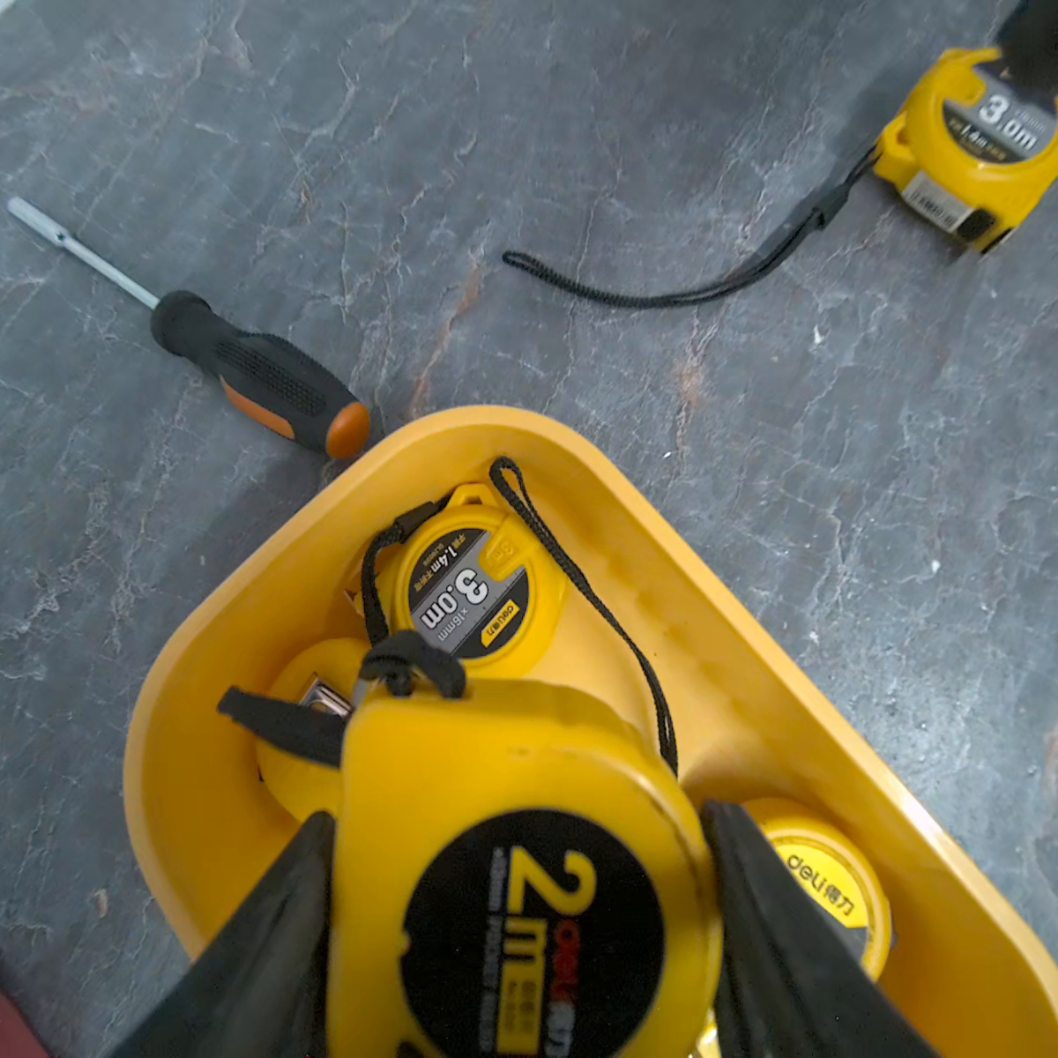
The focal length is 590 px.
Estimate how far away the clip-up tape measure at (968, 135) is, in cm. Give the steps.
Physical span: about 5.9 cm
Edge pixels: (911, 94), (1045, 191)
Span in the image = sqrt((1045 - 911)^2 + (191 - 94)^2) = 165 px
Distance = focal length * physical span / span in the image = 590 * 5.9 / 165 = 21.1 cm
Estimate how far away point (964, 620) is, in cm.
21.7
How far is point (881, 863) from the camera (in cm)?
18.1
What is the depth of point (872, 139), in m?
0.26
